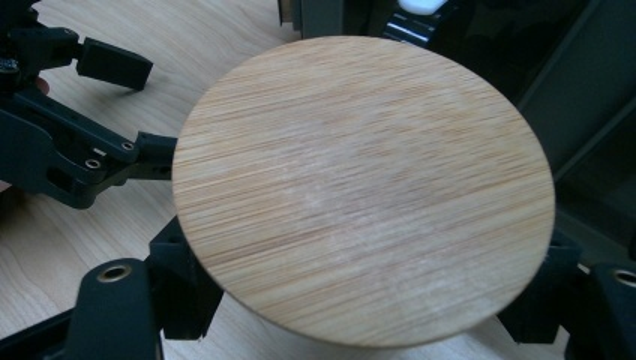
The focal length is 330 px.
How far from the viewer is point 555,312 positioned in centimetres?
7.5

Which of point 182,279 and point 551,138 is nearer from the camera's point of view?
point 182,279

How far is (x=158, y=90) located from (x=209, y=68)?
0.041m

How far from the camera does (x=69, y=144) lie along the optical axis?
0.127 meters

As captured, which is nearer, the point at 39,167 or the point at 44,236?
the point at 39,167

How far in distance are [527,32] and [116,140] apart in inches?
6.36

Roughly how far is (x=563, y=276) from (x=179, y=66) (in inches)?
10.35

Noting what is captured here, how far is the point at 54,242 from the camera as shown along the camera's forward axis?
169mm

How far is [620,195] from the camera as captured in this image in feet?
0.386

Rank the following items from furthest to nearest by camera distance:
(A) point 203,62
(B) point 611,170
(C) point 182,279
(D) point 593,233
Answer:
1. (A) point 203,62
2. (D) point 593,233
3. (B) point 611,170
4. (C) point 182,279

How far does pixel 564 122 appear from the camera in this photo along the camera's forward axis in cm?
11.4

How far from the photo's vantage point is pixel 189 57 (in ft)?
0.838

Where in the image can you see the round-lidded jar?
(363,188)

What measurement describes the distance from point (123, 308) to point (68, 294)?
0.430ft

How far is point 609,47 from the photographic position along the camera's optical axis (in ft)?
0.306

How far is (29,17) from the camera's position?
18.1 cm

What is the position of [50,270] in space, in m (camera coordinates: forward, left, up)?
(0.160, 0.132, -0.045)

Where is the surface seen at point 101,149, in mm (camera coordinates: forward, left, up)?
(137, 92, 13)
